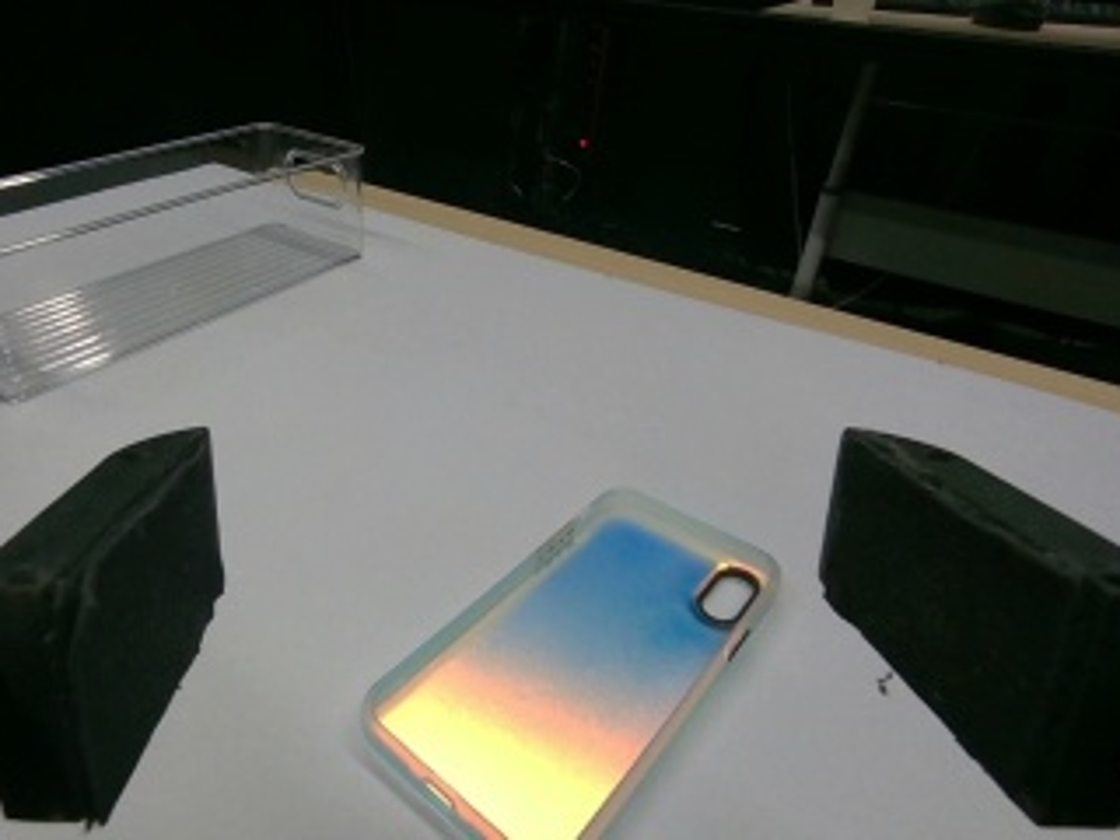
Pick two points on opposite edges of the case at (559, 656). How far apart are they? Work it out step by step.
True span ≈ 7.6 cm
Endpoints: (479, 595), (667, 740)
Apparent span = √((667 - 479)² + (740 - 595)²) = 237 px
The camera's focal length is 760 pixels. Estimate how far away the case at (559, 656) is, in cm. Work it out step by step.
Distance = focal length × true span / apparent span = 760 × 7.6 / 237 = 24.4 cm
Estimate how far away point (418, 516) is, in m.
0.304
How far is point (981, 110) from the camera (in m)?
1.514
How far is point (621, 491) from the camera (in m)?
0.314
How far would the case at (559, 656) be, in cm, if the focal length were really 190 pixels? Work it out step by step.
Distance = focal length × true span / apparent span = 190 × 7.6 / 237 = 6.1 cm
